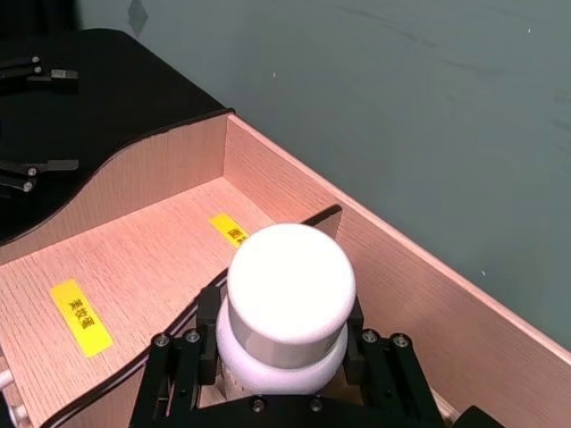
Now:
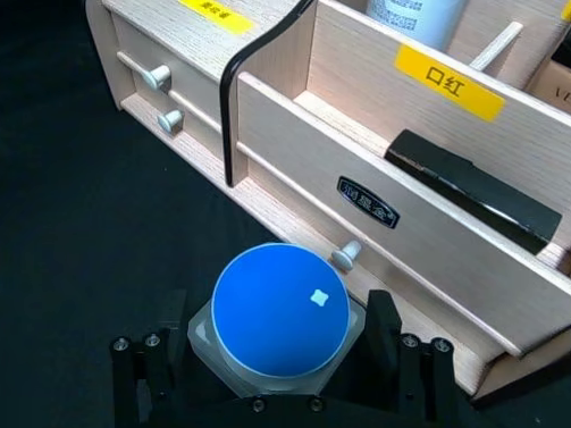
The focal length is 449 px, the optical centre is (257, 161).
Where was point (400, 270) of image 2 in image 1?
out of view
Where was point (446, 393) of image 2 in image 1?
on the gripper
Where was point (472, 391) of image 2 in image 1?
out of view
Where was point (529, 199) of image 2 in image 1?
out of view
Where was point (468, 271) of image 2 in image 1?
out of view
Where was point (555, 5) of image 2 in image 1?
hidden
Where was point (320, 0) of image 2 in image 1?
hidden
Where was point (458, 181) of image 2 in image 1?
out of view
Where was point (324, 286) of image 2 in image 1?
out of view
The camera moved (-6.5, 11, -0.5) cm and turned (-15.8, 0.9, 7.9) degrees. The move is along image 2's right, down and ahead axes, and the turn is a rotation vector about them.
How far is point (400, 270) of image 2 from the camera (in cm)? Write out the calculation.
Same point in image 1: out of view, so can't triangulate
Depth ≈ 20.7 cm
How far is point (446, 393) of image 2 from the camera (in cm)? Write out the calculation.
Same point in image 1: it moves with the camera, so can't triangulate
Depth ≈ 11.9 cm
